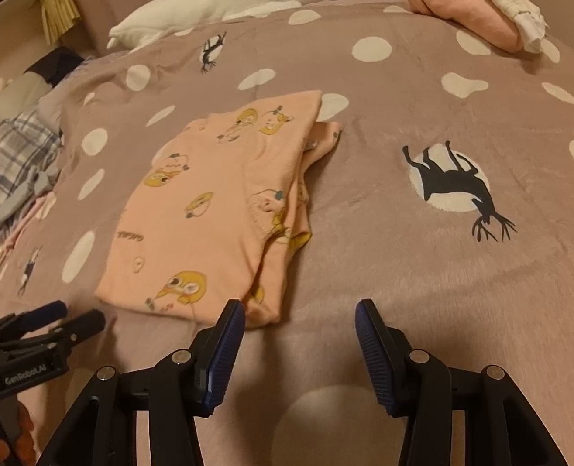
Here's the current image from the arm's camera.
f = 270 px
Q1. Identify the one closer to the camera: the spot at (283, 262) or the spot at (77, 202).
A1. the spot at (283, 262)

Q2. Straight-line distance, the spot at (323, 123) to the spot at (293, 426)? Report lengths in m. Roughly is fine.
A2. about 0.23 meters

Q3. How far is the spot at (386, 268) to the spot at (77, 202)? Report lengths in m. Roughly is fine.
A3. about 0.46 meters

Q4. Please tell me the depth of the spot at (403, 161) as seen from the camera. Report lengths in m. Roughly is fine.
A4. about 0.19 meters

